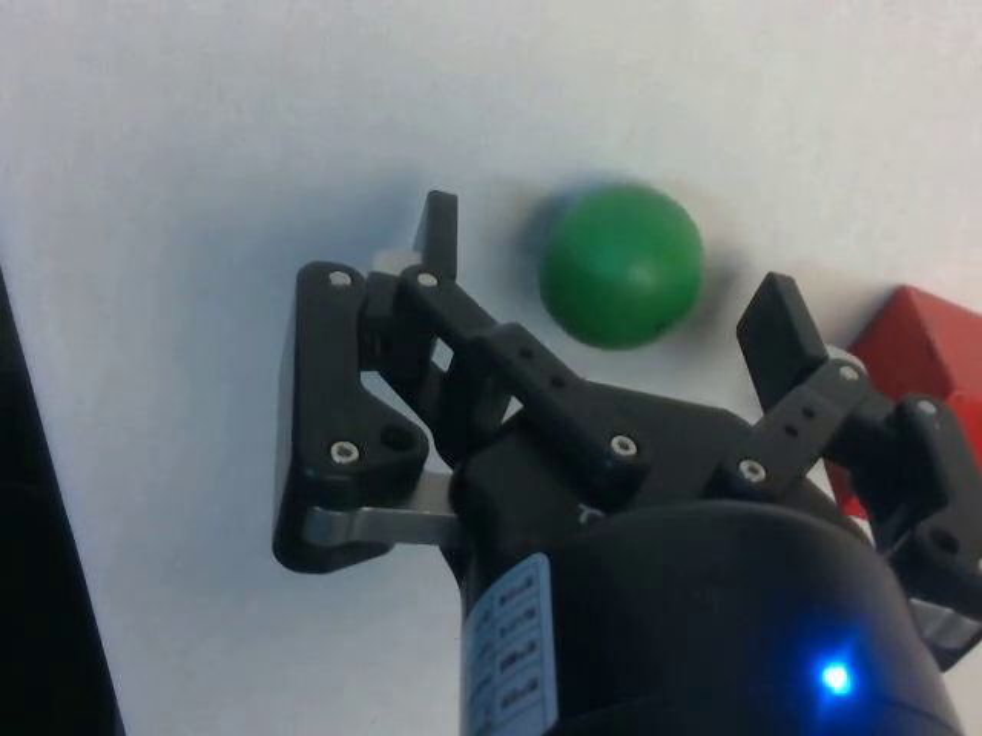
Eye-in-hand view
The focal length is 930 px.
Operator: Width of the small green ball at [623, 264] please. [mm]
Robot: 41
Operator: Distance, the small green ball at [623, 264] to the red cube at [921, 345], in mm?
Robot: 88
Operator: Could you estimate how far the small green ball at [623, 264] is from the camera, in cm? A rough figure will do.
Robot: 23
